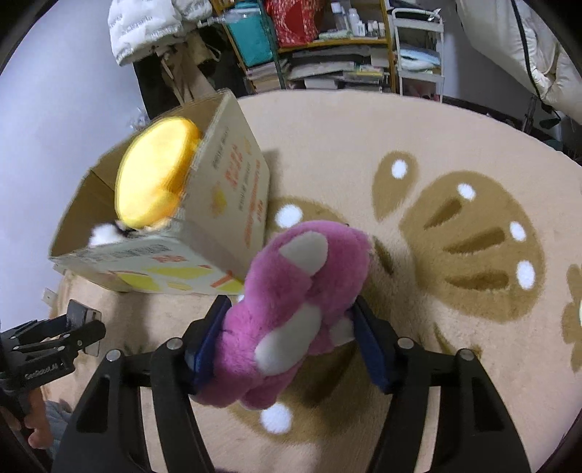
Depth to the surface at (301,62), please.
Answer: Roughly 79 cm
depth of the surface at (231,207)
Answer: Roughly 15 cm
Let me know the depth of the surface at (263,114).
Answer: Roughly 34 cm
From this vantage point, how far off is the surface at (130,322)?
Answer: Roughly 21 cm
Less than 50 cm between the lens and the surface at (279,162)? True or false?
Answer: True
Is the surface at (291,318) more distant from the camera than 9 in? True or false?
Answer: False
